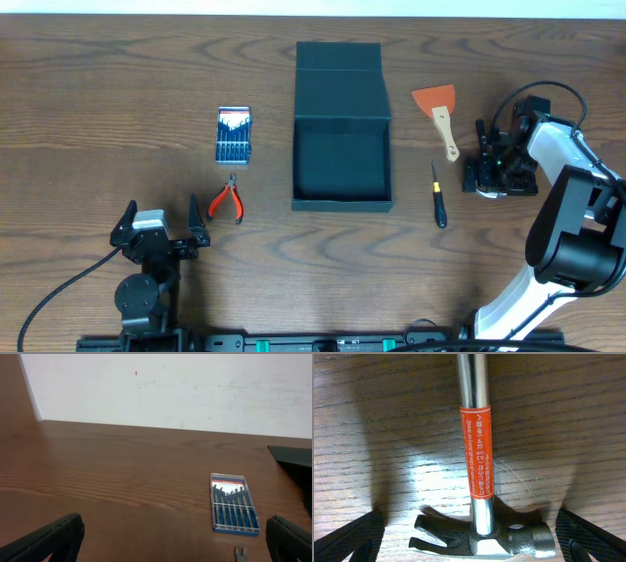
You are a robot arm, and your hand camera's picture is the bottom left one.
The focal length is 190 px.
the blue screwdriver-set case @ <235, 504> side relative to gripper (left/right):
Right
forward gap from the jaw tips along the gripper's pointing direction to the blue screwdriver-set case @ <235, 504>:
180 mm
